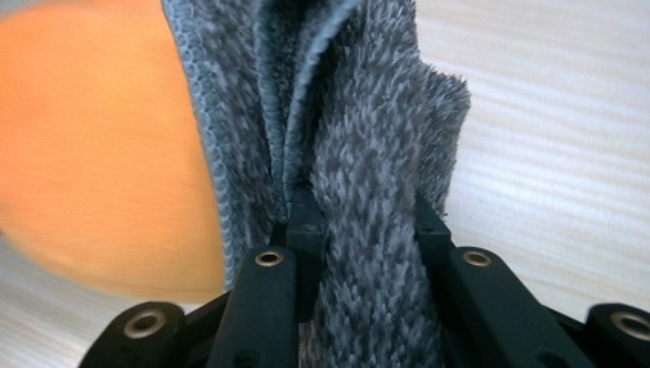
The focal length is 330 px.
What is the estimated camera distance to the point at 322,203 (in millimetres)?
81

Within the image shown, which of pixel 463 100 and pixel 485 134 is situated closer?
pixel 463 100

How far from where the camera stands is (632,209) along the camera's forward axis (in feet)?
0.56

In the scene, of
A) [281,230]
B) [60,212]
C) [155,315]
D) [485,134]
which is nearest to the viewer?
[155,315]

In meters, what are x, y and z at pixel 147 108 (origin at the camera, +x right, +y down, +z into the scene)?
(-0.065, -0.028, 0.122)

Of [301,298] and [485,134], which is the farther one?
[485,134]

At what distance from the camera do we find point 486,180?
0.18 m

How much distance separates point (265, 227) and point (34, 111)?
0.09m

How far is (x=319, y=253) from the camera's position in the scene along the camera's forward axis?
2.90 inches

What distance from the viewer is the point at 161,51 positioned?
120mm

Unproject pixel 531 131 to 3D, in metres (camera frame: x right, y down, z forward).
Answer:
(0.119, -0.030, 0.191)

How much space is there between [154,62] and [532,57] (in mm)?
217

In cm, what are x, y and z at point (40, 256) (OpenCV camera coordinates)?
(-10.0, 2.6, 11.7)

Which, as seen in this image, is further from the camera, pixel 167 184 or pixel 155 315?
pixel 167 184

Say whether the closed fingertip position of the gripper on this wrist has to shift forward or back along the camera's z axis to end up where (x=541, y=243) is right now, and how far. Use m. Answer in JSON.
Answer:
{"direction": "forward", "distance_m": 0.055}

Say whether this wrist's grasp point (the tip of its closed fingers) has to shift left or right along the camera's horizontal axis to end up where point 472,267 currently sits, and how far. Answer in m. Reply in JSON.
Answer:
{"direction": "right", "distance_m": 0.021}

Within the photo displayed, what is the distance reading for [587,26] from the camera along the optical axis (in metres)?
0.22

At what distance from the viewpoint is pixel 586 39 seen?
0.697ft

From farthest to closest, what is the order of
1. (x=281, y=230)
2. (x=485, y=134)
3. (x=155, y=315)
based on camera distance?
(x=485, y=134) > (x=281, y=230) > (x=155, y=315)

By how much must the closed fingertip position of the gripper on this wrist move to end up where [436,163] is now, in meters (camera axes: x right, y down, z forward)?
(0.032, -0.014, 0.010)

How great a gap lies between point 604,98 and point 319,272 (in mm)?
217

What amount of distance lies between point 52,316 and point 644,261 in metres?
0.30

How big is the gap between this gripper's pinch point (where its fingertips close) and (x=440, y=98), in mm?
48

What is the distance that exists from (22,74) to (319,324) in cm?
13.2

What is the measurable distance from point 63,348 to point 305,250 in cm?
16.8

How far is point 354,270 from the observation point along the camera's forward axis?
0.07 m

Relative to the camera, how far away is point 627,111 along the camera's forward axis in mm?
191
